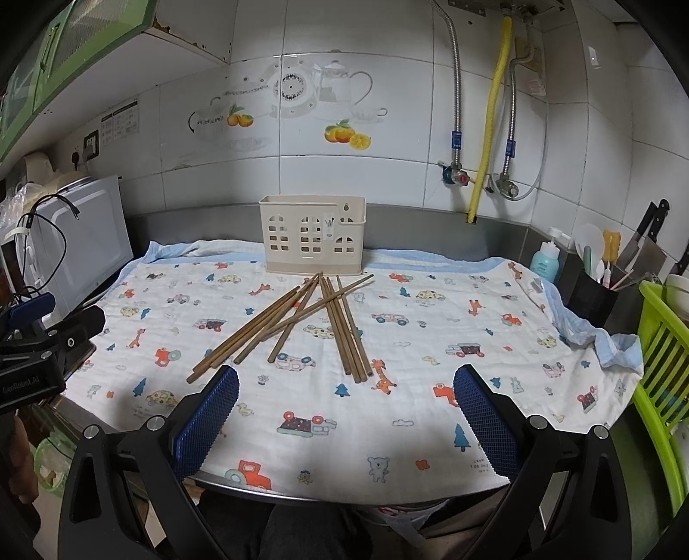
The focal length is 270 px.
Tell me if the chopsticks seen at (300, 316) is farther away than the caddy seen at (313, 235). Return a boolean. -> false
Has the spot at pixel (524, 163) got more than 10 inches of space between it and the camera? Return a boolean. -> true
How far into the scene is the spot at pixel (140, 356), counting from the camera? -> 11.5 inches
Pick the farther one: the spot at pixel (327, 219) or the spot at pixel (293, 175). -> the spot at pixel (293, 175)
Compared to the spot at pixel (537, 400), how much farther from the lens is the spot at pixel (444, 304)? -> 7.3 inches
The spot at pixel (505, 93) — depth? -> 15.9 inches
